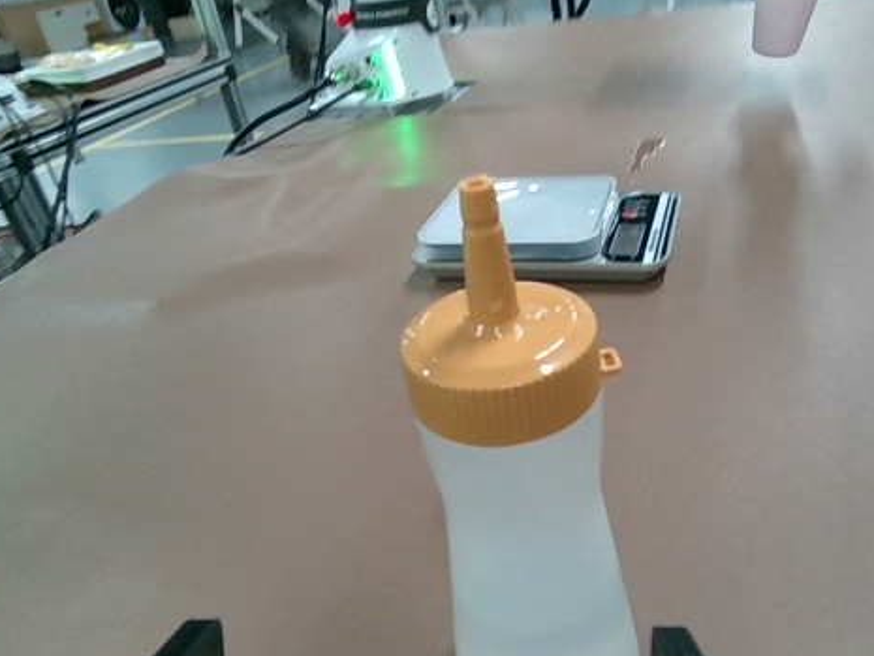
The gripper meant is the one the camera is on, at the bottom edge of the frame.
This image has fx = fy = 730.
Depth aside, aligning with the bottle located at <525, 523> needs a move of two centimetres to the right and one centimetre up.
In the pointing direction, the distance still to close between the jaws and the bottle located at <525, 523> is four centimetres.
